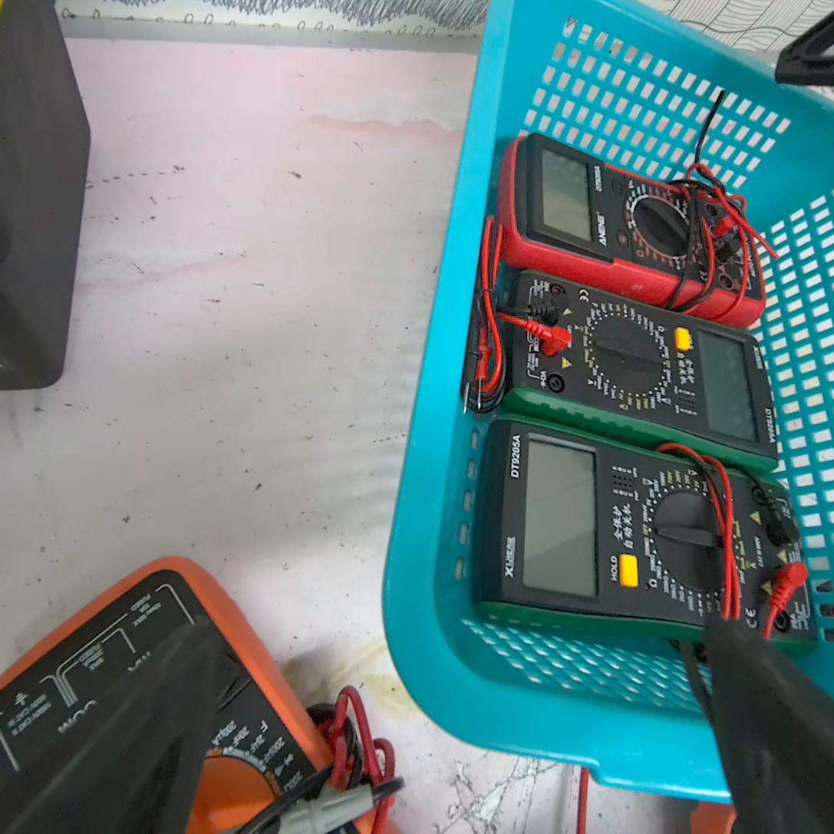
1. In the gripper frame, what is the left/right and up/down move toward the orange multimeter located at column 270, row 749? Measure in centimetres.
You'd move 6.1 centimetres to the left and 9.0 centimetres down.
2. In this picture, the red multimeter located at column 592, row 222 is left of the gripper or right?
Right, no doubt.
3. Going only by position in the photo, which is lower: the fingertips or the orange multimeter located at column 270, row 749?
In the photo, the orange multimeter located at column 270, row 749 appears lower than the fingertips.
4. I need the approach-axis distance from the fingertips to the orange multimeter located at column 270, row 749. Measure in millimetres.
Approximately 32 millimetres.
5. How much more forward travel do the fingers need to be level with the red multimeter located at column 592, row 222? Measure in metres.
Looks like 0.257 metres.
